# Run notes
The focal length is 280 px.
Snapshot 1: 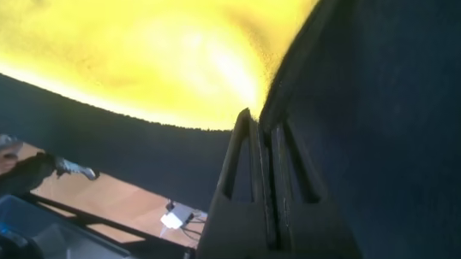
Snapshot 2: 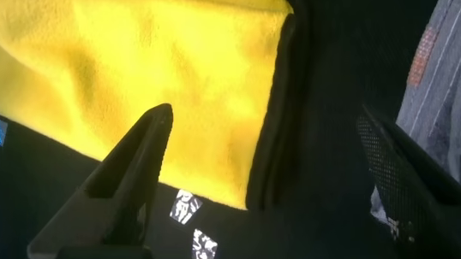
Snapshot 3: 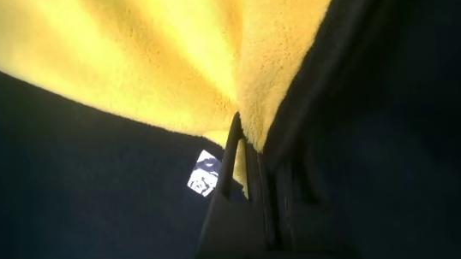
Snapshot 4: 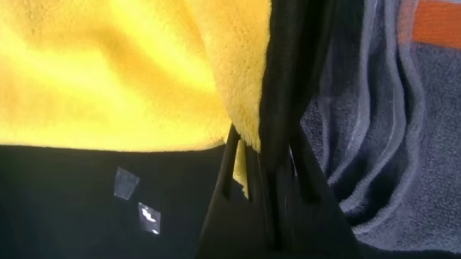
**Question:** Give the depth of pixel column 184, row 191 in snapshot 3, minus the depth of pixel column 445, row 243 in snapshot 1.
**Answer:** -37mm

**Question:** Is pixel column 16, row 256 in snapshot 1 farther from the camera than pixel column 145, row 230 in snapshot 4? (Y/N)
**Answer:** Y

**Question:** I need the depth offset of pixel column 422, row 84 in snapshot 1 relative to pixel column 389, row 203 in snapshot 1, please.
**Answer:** Approx. -42mm

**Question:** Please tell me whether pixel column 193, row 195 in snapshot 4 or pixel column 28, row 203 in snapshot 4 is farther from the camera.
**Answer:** Pixel column 28, row 203 in snapshot 4

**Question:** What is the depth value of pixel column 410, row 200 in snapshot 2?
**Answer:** Approx. 85mm

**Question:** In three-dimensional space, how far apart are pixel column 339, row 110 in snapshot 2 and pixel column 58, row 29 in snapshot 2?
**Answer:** Approx. 204mm

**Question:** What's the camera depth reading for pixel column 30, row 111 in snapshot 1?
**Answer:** Approx. 332mm

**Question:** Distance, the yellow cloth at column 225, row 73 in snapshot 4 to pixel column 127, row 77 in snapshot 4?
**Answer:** Approx. 86mm

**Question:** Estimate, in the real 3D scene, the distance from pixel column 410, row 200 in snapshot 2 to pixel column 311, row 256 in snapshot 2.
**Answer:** Approx. 122mm

